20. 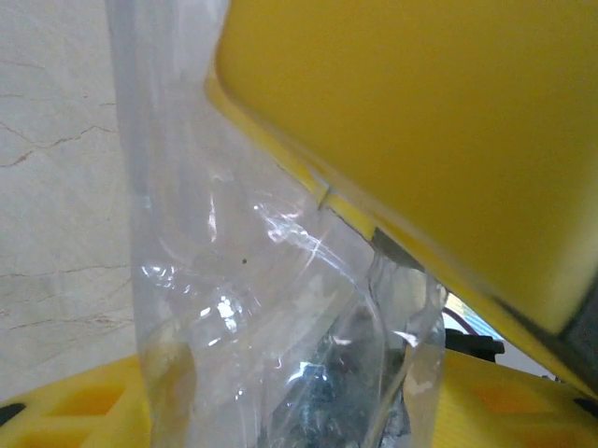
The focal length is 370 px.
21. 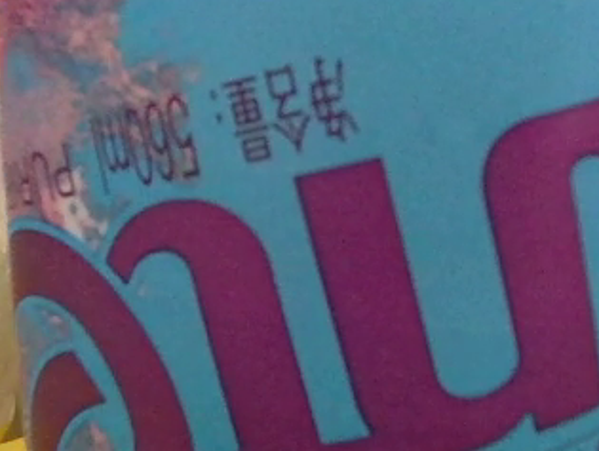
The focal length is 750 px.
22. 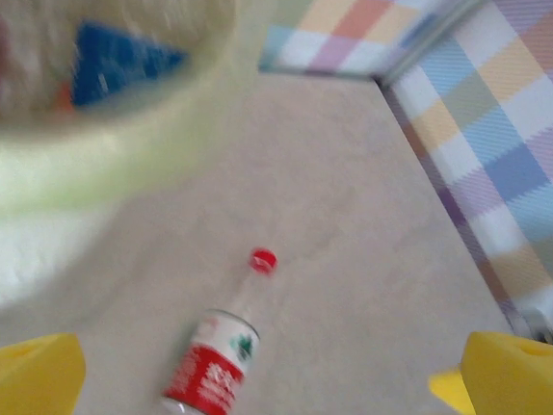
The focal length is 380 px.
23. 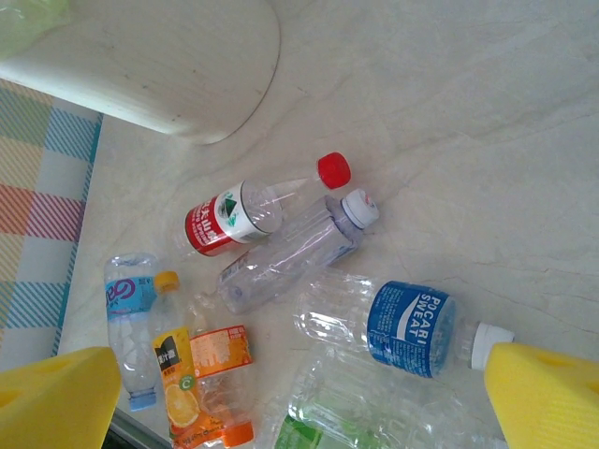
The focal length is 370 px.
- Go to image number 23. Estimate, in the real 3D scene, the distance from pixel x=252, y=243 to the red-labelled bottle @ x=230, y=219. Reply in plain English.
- Roughly 0.060 meters.
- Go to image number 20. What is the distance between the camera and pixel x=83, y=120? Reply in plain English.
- Around 0.208 meters.
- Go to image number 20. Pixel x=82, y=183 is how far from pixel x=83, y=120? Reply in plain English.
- That's roughly 0.037 meters.
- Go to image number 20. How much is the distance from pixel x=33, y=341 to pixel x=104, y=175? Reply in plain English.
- Just about 0.095 meters.
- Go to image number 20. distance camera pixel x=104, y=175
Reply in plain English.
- Close to 0.213 meters.
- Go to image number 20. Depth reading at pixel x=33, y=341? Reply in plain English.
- 0.169 meters, roughly.
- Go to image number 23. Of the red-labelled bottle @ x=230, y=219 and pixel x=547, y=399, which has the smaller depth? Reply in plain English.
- That would be pixel x=547, y=399.
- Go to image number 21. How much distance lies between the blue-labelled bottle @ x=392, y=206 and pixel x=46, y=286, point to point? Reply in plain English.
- About 0.029 meters, straight-line.
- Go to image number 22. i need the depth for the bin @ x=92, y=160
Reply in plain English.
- The camera is 0.135 meters from the bin @ x=92, y=160.
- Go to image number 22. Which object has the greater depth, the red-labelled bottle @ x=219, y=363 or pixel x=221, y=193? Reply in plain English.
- Pixel x=221, y=193 is further away.
